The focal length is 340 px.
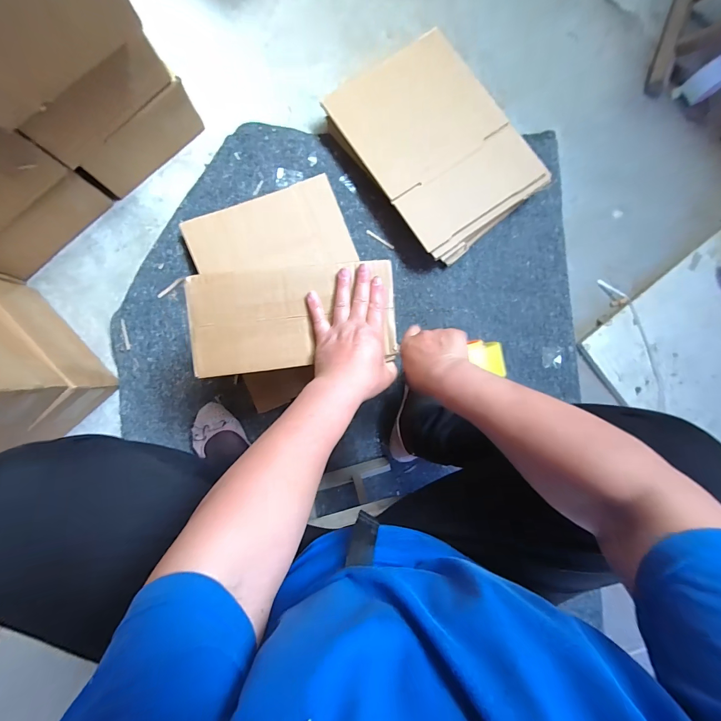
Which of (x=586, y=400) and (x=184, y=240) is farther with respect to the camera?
(x=586, y=400)

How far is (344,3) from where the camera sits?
0.75 m

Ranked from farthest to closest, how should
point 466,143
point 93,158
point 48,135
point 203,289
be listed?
point 466,143 > point 93,158 > point 48,135 > point 203,289

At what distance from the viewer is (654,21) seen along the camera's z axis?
80.1 cm

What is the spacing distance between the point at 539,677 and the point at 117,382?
29.83 inches

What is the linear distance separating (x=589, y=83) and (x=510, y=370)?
2.260 feet

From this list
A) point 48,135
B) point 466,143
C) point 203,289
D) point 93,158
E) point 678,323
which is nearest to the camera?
point 203,289

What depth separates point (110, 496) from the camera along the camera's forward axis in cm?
32.9

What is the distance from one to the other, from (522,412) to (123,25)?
74.0 cm

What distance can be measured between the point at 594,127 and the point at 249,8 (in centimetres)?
80.5

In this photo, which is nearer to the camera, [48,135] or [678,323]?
[48,135]

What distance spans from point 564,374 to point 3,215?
1063 mm

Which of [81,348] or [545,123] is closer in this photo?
[81,348]

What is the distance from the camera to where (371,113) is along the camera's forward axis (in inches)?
27.37

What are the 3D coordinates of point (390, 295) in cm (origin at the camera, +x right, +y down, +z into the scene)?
(4.0, -8.6, 44.5)

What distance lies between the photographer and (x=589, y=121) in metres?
0.77

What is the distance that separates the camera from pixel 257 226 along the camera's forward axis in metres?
0.64

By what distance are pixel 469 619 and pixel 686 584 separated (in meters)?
0.13

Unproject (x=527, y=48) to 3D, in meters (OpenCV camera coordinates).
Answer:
(0.387, -0.721, 0.781)

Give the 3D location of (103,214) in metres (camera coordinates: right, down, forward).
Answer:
(-0.523, -0.298, 0.687)

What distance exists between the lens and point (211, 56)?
0.71 metres

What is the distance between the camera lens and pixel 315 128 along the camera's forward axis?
724mm

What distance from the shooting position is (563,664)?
18.6 centimetres
